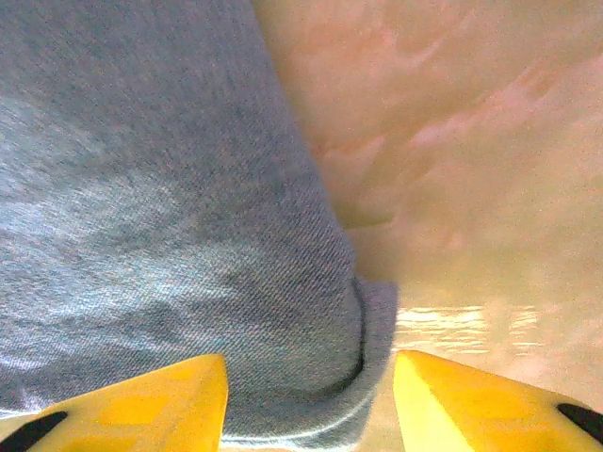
The spot at (32, 297) has a depth from the camera of 140 millimetres.
From the lens, the spot at (200, 176) is about 120 millimetres away.
Going straight from the spot at (445, 273) to the spot at (32, 297) covers 155 millimetres.
The estimated distance from the spot at (215, 170) to the spot at (200, 176) is 5 millimetres.
The spot at (490, 193) and the spot at (106, 248) are 133 millimetres apart.
